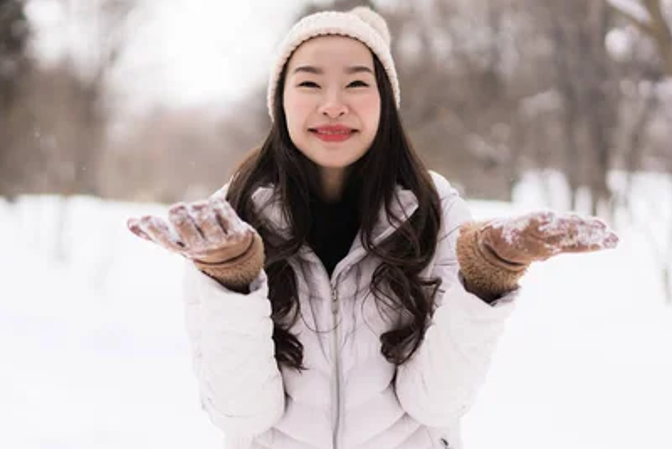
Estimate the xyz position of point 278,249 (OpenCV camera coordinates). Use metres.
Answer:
(-0.11, 0.05, 1.43)

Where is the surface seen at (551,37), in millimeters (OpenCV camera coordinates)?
(4444, -3837, 15837)

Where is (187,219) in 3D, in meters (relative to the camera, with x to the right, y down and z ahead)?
(-0.21, -0.01, 1.09)

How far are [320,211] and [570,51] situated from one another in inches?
591

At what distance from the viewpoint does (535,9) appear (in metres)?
17.0

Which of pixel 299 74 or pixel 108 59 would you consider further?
pixel 108 59

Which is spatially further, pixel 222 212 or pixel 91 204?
pixel 91 204

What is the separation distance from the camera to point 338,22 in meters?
1.51

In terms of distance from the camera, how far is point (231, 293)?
4.00 feet

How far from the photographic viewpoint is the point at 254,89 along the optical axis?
2725cm

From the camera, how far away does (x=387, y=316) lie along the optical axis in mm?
1425

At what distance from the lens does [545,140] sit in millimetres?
23311

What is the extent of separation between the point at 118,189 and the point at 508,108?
1164 inches

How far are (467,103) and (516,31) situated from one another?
241 cm

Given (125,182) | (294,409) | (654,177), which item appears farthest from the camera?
(125,182)

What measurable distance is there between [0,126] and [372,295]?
1901cm

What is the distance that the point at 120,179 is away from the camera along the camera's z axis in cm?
4540

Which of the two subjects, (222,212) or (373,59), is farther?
(373,59)

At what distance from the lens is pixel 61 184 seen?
13.4 metres

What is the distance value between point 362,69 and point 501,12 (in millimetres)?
20447

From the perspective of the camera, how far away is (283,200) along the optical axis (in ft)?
4.96

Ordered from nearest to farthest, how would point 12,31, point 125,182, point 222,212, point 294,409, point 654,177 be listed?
point 222,212 < point 294,409 < point 12,31 < point 654,177 < point 125,182

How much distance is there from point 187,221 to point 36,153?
16.1 metres
